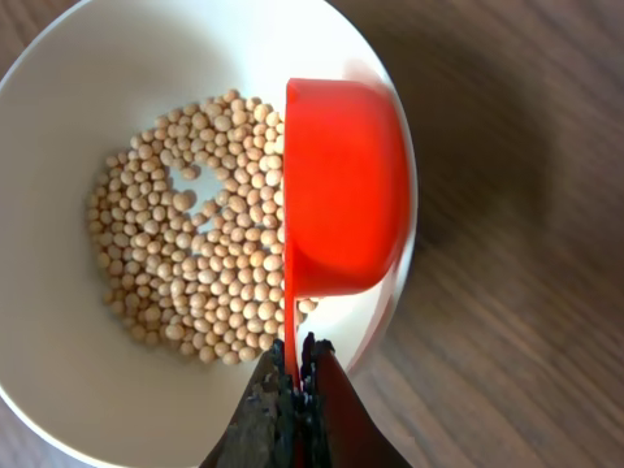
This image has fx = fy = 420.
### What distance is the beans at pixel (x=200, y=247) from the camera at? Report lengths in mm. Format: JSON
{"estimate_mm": 194}

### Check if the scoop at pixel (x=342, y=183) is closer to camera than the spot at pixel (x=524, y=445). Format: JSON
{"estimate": true}

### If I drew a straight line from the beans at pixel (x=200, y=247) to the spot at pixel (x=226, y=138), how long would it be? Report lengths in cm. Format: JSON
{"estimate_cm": 5.4}

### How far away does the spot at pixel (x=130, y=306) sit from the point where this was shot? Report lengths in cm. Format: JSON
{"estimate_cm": 19.3}

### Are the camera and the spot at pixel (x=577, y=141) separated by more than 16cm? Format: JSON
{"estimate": true}

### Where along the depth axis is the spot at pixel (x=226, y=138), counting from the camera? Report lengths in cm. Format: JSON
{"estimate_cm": 20.1}

